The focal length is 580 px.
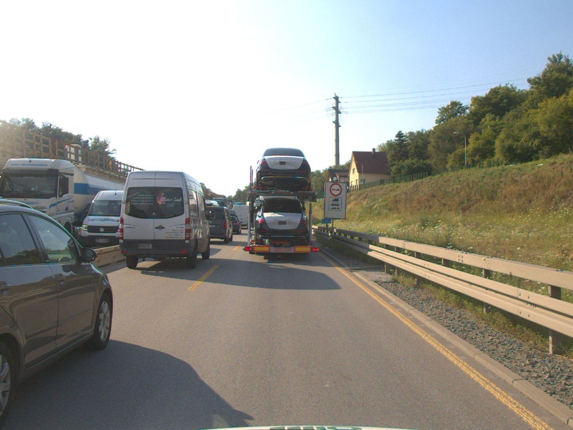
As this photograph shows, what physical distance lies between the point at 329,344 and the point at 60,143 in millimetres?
39565

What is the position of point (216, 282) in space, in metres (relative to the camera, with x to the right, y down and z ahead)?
(-1.59, 1.47, 13.16)

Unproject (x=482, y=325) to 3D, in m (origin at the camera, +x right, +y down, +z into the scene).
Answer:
(2.70, 1.45, 8.01)

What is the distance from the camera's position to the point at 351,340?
721 centimetres

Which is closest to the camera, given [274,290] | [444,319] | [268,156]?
[444,319]

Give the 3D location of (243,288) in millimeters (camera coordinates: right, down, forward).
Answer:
(-912, 1486, 12219)

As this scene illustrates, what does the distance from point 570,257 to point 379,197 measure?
203 feet

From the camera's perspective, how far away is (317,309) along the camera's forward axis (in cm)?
953

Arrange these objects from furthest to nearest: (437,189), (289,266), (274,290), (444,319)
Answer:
(437,189)
(289,266)
(274,290)
(444,319)

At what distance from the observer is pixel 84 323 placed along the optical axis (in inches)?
228

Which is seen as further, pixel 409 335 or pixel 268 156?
pixel 268 156

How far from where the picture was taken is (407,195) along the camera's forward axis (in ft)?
228

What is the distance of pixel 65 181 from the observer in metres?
24.4

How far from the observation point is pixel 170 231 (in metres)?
15.0

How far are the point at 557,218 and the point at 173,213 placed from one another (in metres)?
26.3

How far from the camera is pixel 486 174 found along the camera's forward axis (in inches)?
2134

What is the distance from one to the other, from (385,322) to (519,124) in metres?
74.1

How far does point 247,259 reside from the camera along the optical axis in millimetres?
19305

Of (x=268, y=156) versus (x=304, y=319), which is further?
(x=268, y=156)

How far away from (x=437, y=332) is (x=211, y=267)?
10.3 meters

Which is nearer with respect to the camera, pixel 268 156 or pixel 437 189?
pixel 268 156

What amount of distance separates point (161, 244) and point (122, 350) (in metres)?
8.57

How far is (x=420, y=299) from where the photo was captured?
1041cm
